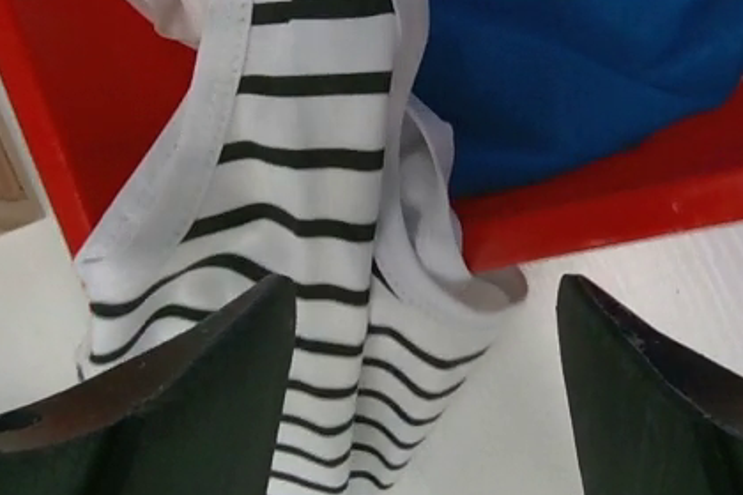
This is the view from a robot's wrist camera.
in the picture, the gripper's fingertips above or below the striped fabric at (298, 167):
below
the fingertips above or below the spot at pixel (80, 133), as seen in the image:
below
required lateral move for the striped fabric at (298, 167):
left
